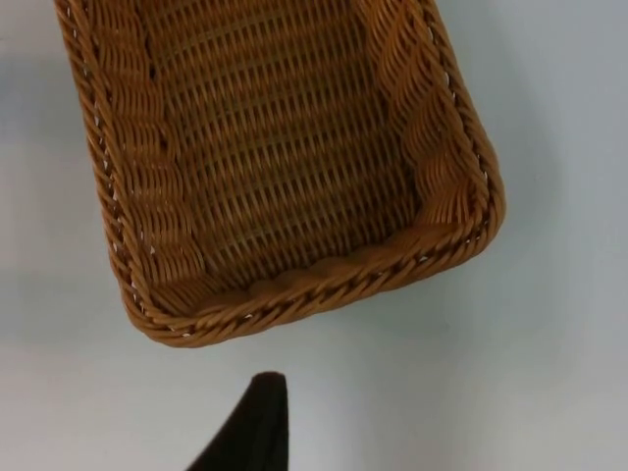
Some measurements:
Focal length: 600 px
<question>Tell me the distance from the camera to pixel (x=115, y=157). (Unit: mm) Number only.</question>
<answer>306</answer>
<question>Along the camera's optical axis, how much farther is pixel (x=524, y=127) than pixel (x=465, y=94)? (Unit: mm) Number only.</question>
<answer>61</answer>
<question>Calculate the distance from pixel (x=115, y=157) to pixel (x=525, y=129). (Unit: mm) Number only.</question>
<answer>236</answer>
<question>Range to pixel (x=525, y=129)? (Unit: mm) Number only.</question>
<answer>361</answer>
